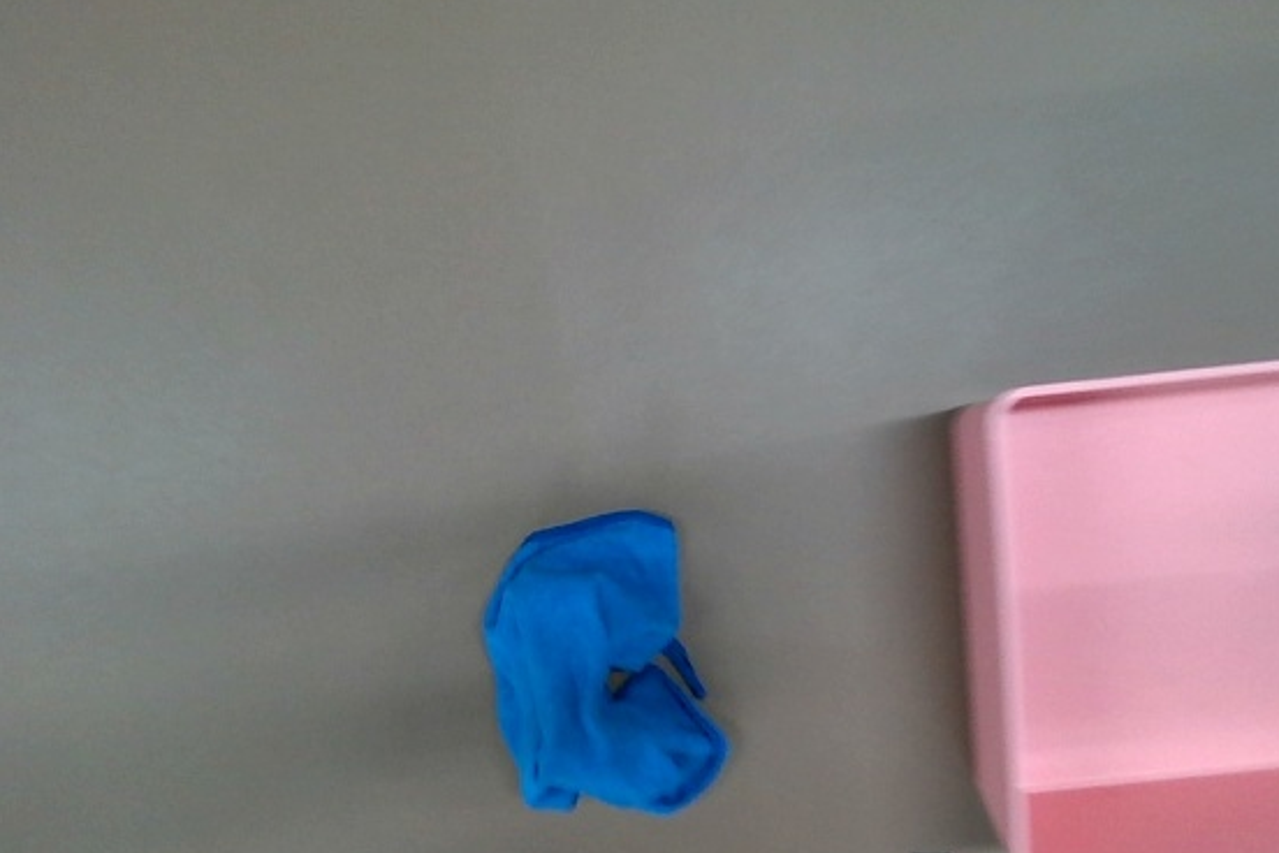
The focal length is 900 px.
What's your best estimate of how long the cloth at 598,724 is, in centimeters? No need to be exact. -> approx. 15 cm
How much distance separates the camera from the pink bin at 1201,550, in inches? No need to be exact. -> approx. 19 in
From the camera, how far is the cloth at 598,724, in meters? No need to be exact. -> approx. 0.45 m
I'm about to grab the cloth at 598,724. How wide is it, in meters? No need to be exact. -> approx. 0.10 m
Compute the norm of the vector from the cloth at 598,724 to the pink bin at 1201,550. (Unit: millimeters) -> approx. 330 mm
